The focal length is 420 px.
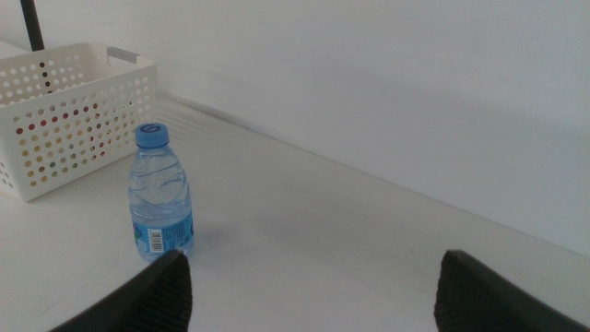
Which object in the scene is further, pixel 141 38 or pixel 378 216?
pixel 141 38

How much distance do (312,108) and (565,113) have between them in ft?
1.19

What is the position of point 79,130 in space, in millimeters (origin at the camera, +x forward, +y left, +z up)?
(594, 305, 50)

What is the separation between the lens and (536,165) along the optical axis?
0.55 m

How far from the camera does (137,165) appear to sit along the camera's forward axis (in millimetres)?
428

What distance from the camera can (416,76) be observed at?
58.2 cm

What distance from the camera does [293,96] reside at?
718 millimetres

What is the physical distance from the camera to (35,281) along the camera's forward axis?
455mm

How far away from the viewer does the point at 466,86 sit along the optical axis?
1.808ft

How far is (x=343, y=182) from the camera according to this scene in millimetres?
671

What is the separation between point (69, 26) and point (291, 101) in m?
0.64

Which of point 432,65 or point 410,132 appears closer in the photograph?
point 432,65

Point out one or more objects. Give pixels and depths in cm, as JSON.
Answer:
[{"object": "bottle", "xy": [162, 199], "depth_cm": 44.0}, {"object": "white perforated dustbin", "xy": [64, 110], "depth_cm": 55.9}]

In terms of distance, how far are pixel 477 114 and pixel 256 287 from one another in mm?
363

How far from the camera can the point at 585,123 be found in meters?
0.49

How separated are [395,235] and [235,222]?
0.709 feet

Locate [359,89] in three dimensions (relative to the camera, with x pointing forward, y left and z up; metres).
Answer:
(0.642, -0.098, 0.117)

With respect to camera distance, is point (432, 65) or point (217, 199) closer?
point (432, 65)
